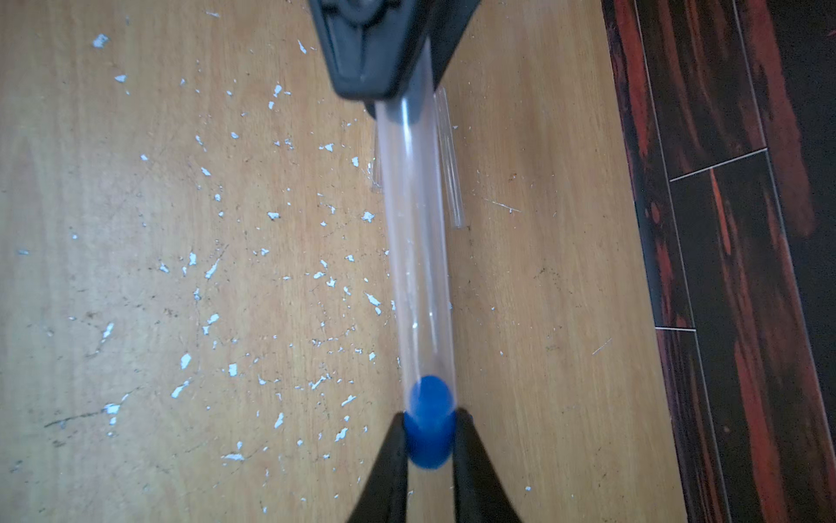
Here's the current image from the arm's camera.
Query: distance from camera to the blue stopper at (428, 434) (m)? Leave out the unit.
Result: 0.083
